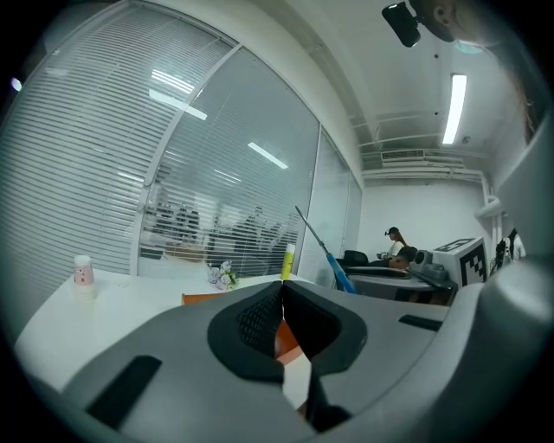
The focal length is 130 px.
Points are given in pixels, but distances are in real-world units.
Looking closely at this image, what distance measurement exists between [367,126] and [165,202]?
3.411m

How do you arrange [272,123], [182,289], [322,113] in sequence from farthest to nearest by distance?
[322,113], [272,123], [182,289]

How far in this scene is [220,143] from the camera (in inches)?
22.64

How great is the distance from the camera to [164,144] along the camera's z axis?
393 mm

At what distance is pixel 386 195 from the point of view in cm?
246.6

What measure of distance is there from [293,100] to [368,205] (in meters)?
2.721

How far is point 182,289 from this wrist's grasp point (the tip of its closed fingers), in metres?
0.532

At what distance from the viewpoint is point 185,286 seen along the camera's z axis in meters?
0.436

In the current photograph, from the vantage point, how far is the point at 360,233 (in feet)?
8.627

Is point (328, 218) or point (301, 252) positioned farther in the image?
point (328, 218)

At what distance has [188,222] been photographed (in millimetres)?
511

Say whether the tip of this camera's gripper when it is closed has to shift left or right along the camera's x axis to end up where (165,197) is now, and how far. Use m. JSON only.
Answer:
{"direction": "left", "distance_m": 0.468}

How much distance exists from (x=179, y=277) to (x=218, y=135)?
707mm

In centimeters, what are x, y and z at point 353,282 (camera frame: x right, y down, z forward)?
(8.2, 6.8, 12.3)

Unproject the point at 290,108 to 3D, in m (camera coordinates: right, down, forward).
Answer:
(0.103, -0.935, 0.896)

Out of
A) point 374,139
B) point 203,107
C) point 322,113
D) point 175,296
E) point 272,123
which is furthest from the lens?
point 374,139

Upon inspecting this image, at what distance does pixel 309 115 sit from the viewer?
108.8 cm

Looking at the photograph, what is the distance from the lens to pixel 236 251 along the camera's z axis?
2.282 ft

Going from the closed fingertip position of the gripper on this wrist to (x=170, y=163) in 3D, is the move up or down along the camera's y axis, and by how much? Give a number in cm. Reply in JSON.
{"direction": "up", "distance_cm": 29.2}

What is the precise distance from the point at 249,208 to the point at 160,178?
1.514 ft

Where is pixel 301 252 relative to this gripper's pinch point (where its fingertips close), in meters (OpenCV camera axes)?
(0.196, 0.227, 0.994)

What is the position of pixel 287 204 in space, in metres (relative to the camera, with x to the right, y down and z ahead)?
(0.071, -0.113, 0.948)

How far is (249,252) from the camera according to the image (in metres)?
0.756

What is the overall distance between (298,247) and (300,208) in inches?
12.61

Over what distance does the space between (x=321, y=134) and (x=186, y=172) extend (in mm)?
1395

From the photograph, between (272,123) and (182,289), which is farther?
(272,123)

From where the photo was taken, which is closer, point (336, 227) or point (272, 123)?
point (272, 123)
